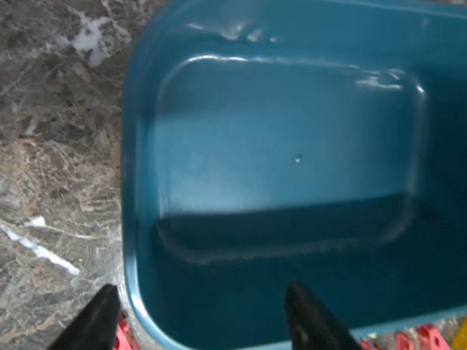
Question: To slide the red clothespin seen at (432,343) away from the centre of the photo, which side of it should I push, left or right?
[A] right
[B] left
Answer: [B]

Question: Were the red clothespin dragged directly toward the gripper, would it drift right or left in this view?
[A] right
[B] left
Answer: [B]

